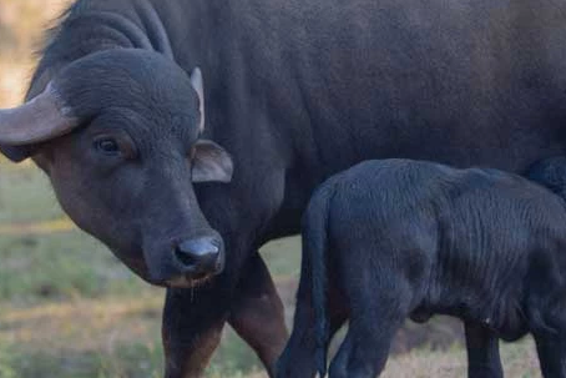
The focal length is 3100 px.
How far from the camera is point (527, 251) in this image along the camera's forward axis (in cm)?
1153

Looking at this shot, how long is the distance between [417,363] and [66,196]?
602 cm

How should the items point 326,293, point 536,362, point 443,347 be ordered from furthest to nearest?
point 443,347, point 536,362, point 326,293

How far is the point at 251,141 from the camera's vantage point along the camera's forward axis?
496 inches

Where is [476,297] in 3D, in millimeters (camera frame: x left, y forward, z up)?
(-713, 11390, -399)

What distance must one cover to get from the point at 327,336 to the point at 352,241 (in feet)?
1.36

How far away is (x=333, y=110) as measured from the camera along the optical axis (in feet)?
42.4

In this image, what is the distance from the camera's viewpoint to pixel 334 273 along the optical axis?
11.2 meters

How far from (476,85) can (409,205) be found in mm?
2077

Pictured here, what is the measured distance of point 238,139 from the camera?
12543 millimetres

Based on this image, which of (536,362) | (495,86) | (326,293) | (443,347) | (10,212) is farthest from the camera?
(10,212)

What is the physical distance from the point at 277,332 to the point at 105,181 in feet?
6.76

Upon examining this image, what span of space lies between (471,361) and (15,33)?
6341cm

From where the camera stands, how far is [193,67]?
12.7 m

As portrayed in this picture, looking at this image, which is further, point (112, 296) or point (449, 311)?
point (112, 296)

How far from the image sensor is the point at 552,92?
12.9m

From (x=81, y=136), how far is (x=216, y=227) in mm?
918

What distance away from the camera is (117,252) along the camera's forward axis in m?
12.0

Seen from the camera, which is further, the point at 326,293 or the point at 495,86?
the point at 495,86

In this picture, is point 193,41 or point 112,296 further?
point 112,296

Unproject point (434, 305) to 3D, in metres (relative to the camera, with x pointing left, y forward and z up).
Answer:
(-0.55, 11.22, -0.42)

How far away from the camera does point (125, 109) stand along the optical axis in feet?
37.6

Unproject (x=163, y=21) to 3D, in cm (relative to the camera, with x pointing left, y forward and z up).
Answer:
(49, 1281, 69)
